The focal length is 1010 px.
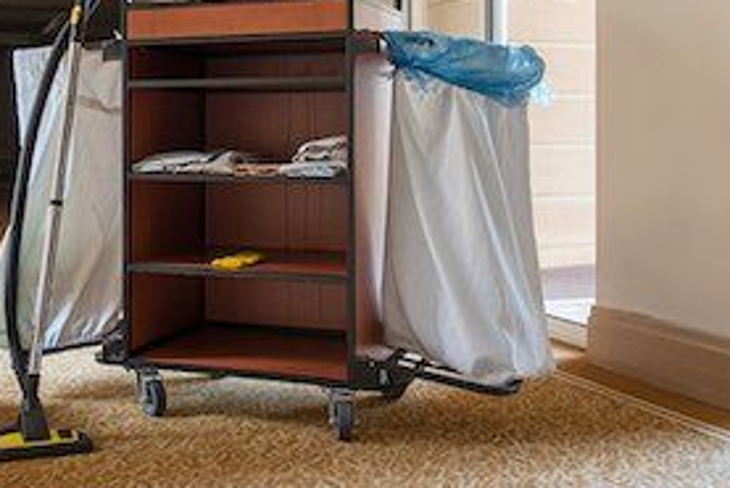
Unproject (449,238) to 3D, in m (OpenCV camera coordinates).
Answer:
(0.23, -0.02, 2.90)

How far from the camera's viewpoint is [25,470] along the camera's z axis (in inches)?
96.6

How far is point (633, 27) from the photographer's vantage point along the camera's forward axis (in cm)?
356

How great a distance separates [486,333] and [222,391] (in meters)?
0.90

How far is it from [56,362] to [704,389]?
215 centimetres

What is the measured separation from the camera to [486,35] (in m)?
4.58

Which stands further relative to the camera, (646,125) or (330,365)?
(646,125)

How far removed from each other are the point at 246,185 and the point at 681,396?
5.00ft

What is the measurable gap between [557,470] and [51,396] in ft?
5.04

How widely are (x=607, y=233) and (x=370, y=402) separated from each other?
112cm

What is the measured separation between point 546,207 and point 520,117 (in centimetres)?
189

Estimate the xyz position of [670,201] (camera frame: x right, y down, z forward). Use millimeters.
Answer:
(986, -148, 3462)

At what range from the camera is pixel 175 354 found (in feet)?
9.86

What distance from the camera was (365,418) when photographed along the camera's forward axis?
305 cm

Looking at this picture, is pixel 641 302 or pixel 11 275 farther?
pixel 641 302

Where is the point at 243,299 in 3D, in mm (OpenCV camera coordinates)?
(-415, 187, 3435)

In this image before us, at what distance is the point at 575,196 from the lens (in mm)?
4789

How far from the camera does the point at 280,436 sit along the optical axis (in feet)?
9.24

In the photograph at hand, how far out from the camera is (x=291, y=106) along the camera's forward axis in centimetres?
330

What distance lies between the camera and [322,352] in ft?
10.1

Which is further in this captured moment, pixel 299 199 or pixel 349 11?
pixel 299 199
